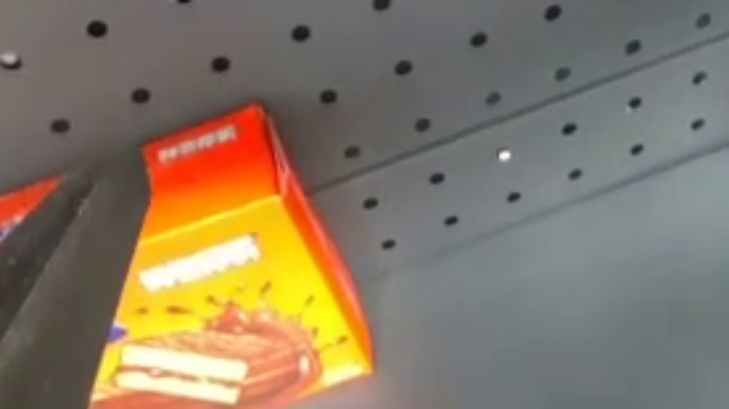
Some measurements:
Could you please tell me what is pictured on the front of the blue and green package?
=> The package is actually orange and yellow, and its front shows a chocolate-coated snack with a splash of chocolate.
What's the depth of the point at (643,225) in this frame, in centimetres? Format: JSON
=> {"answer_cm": 31.8}
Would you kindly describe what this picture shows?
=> A bright snack box with a chocolate treat on its front sits beside a dark gripper finger, against a grey surface with rows of round holes.
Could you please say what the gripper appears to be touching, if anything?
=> It appears to be touching a snack box.
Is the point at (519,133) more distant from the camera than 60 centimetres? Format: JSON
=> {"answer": false}
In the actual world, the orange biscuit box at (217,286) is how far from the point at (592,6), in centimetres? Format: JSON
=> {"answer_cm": 14.3}
